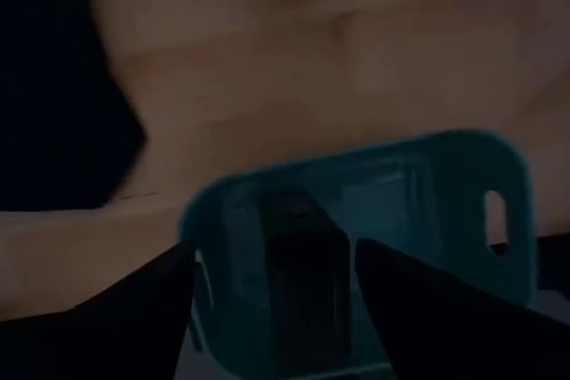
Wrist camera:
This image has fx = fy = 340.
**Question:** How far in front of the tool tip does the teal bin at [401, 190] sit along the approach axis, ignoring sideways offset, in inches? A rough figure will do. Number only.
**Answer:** 4

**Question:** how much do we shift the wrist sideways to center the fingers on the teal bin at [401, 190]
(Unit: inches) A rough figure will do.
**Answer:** 3 to the right

